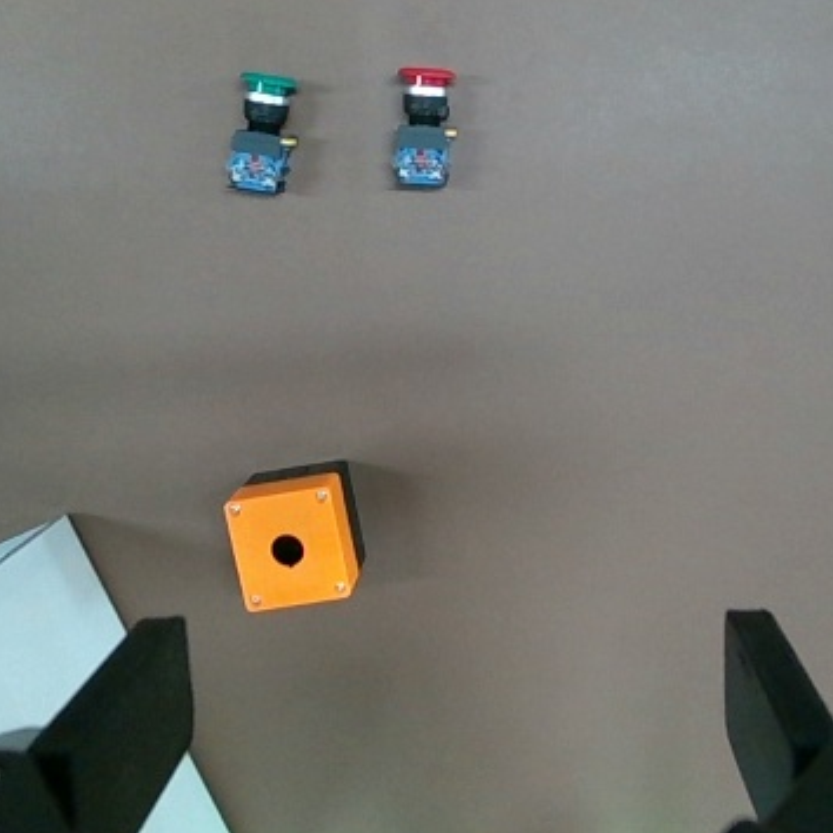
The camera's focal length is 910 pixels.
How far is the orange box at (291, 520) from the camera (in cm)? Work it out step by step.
True span ≈ 8.9 cm
Endpoints: (282, 472), (308, 603)
Span in pixels = sqrt((308 - 282)^2 + (603 - 472)^2) = 134 px
Distance from the camera = focal length * true span / span in pixels = 910 * 8.9 / 134 = 60.4 cm
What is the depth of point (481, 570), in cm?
66.9
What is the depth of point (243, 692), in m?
0.68
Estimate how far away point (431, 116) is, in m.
0.61
